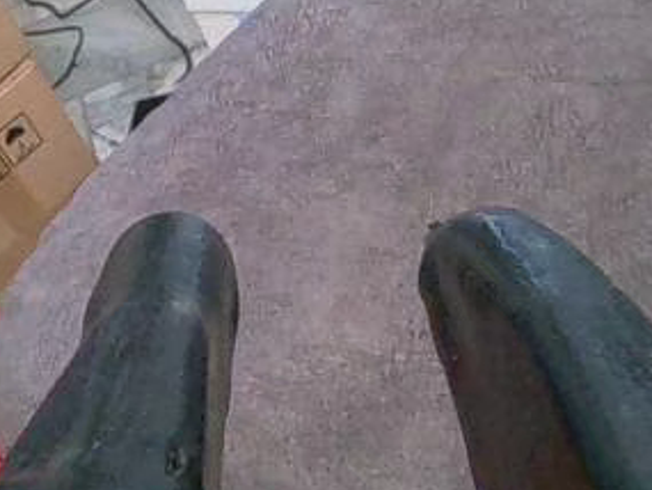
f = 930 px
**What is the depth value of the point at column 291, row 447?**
About 244 millimeters.

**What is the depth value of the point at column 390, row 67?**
About 300 millimeters.

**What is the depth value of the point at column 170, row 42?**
About 1364 millimeters.

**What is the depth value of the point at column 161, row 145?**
About 318 millimeters.

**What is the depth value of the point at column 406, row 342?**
About 250 millimeters.

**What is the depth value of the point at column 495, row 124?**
About 281 millimeters.

